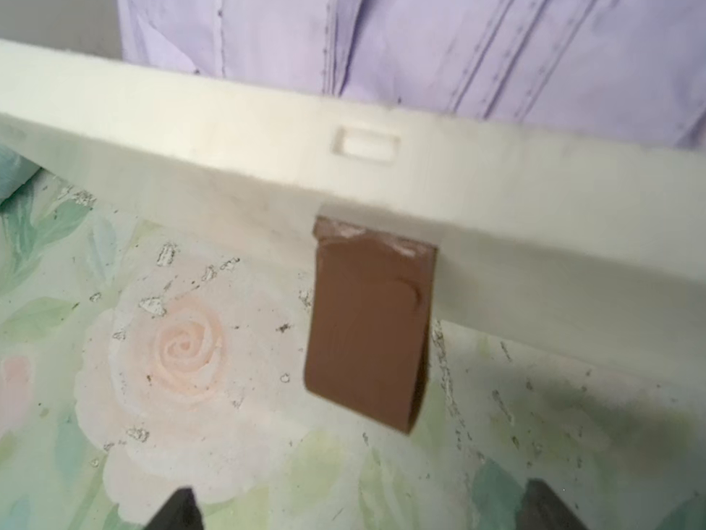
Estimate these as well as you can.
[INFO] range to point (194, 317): 232 millimeters.
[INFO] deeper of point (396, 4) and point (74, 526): Point (74, 526).
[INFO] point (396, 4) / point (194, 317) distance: 177 millimeters.
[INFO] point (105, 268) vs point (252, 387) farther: Point (105, 268).
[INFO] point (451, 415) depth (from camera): 191 millimeters.
